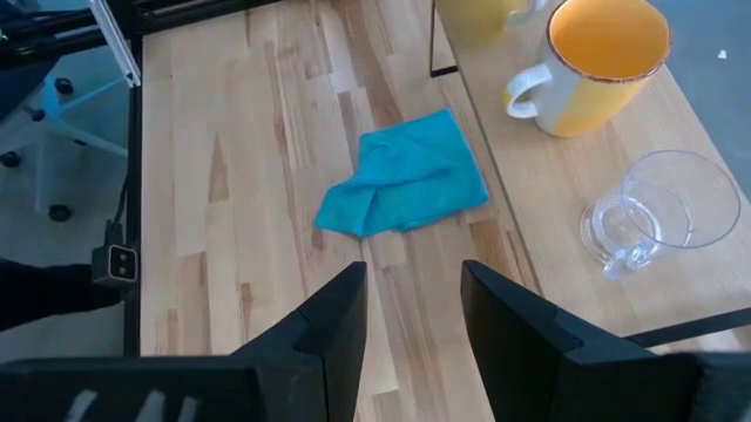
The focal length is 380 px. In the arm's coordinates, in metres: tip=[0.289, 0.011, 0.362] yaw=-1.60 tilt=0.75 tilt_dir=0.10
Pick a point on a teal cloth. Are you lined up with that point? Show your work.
Teal cloth: at (415, 182)
Spot straight below the gripper: (430, 342)
Gap right in the image ~ -0.010 m
Gap up in the image ~ 0.204 m
Image right, in the arm's axes = (cos(yaw), sin(yaw)) = (cos(-1.60), sin(-1.60)) = (-0.029, -1.000)
Image up, in the arm's axes = (-sin(yaw), cos(yaw)) = (1.000, -0.029)
Move = gap right * image right + gap up * image up = -0.010 * (-0.029, -1.000) + 0.204 * (1.000, -0.029) = (0.204, 0.004) m
Target = tip + move = (0.289, 0.011) + (0.204, 0.004) = (0.493, 0.015) m
Distance to move = sqrt(0.204**2 + 0.004**2) = 0.204 m
Lined up (within 0.02 m)? 0.204 >= 0.02, so no
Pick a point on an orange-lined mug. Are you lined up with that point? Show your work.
Orange-lined mug: at (606, 42)
Spot straight below the gripper: (430, 342)
Gap right in the image ~ 0.156 m
Gap up in the image ~ 0.222 m
Image right, in the arm's axes = (cos(yaw), sin(yaw)) = (cos(-1.60), sin(-1.60)) = (-0.029, -1.000)
Image up, in the arm's axes = (-sin(yaw), cos(yaw)) = (1.000, -0.029)
Move = gap right * image right + gap up * image up = 0.156 * (-0.029, -1.000) + 0.222 * (1.000, -0.029) = (0.217, -0.162) m
Target = tip + move = (0.289, 0.011) + (0.217, -0.162) = (0.506, -0.151) m
Distance to move = sqrt(0.217**2 + (-0.162)**2) = 0.271 m
Lined up (within 0.02 m)? 0.271 >= 0.02, so no
